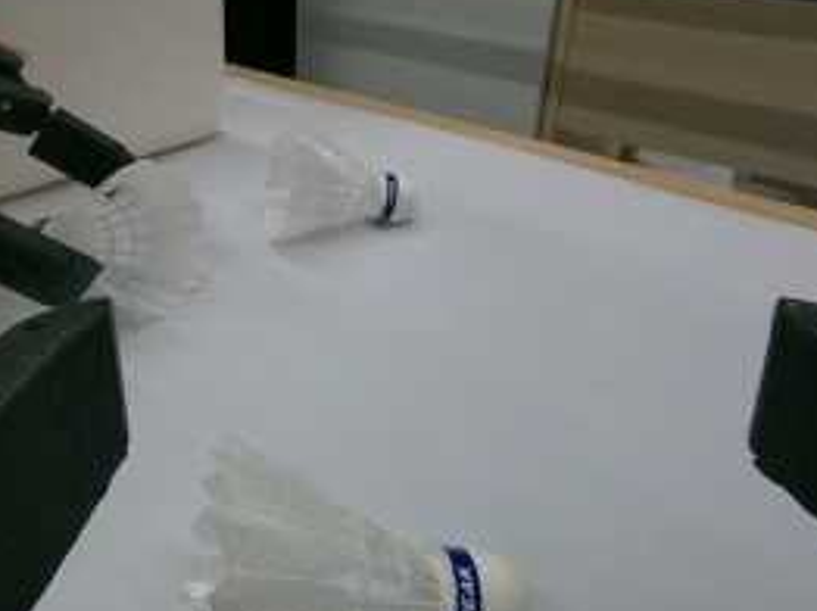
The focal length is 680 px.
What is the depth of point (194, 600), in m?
0.17
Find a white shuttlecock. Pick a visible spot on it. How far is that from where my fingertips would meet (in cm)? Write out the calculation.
Where the fingertips would meet: at (429, 319), depth ~ 11.2 cm
White shuttlecock: at (328, 194), depth ~ 34.4 cm
Ahead = object depth - fingertip depth = 34.4 - 11.2 = 23.2 cm
Right of the fingertips ~ -3.3 cm
Down from the fingertips ~ -5.0 cm
Straight-line distance = sqrt(ahead**2 + right**2 + down**2) = sqrt(23.2**2 + (-3.3)**2 + (-5.0)**2) = 24.0 cm
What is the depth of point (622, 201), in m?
0.41
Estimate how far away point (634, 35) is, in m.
1.39
